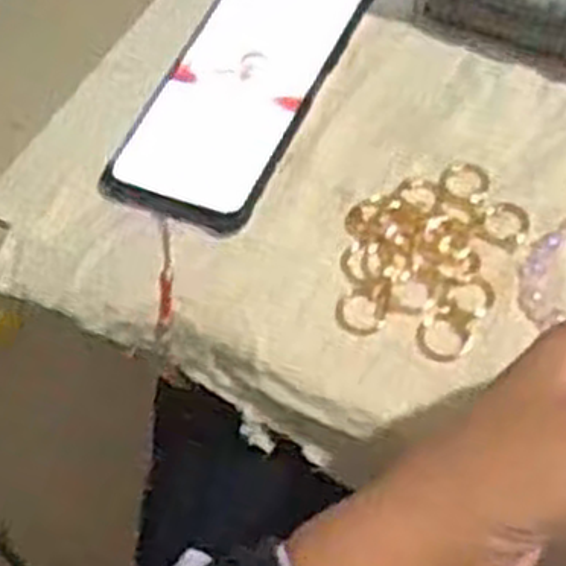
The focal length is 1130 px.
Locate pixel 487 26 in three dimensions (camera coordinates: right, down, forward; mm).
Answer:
(99, -124, 549)

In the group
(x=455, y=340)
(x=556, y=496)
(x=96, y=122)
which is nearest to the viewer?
(x=556, y=496)

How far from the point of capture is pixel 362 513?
1.122 ft

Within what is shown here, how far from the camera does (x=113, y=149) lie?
1.767 ft

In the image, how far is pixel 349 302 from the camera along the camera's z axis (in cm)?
49.9

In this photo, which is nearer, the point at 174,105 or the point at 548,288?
the point at 548,288

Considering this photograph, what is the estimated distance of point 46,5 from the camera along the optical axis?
1291mm

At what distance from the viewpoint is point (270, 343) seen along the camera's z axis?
0.491m

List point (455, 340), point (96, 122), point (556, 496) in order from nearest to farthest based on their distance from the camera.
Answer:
point (556, 496)
point (455, 340)
point (96, 122)

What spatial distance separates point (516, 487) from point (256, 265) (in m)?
0.200

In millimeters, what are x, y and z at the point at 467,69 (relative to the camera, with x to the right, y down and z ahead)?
(91, -106, 559)

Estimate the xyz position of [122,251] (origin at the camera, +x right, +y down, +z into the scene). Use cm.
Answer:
(-7.3, -1.4, 51.7)

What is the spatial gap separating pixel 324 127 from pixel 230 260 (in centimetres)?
8.3

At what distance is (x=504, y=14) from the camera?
54.1cm

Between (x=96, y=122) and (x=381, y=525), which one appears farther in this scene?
(x=96, y=122)

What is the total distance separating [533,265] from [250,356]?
0.430 ft

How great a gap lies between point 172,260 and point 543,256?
0.165 m

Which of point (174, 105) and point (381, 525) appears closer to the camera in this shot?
point (381, 525)

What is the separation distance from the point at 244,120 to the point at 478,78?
0.119 m

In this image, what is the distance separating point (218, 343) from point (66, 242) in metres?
0.093

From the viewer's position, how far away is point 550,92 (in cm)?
54.6

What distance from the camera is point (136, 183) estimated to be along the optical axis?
52.7 cm

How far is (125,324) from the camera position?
0.507m
